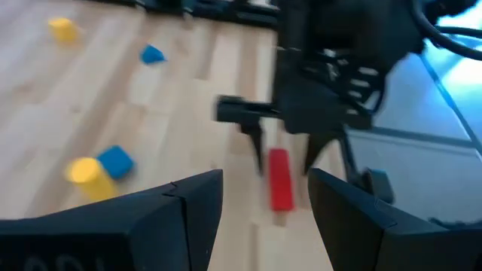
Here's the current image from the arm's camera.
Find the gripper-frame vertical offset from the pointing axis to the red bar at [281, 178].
Down 0.117 m
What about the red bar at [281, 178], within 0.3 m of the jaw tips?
Yes
